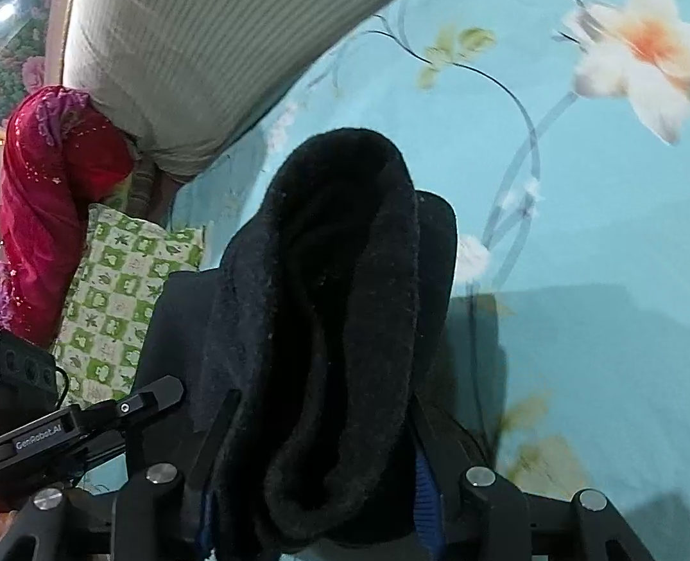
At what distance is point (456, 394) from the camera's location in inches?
7.18

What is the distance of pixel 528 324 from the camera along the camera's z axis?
16.8 centimetres

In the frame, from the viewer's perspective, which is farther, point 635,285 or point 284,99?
point 284,99

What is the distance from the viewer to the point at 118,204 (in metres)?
0.61

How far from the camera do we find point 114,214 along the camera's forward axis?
0.58 m

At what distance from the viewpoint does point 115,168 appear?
0.55 metres

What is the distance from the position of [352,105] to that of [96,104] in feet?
1.47

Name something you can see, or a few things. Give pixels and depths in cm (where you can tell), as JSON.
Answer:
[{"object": "pants", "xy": [343, 292]}, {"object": "green checked pillow", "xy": [124, 286], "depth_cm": 53.3}]

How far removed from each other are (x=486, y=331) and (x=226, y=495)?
0.14 metres

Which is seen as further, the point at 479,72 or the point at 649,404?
the point at 479,72

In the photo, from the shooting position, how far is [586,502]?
6.4 cm

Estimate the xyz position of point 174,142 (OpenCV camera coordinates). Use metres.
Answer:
(-0.281, -0.234, 0.590)

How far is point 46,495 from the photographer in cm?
5.7

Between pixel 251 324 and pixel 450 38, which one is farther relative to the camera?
pixel 450 38

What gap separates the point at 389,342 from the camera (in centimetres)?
8.9

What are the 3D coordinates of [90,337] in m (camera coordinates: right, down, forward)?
(-0.384, 0.083, 0.504)

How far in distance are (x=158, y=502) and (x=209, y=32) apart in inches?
17.96

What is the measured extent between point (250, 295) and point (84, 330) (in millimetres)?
564
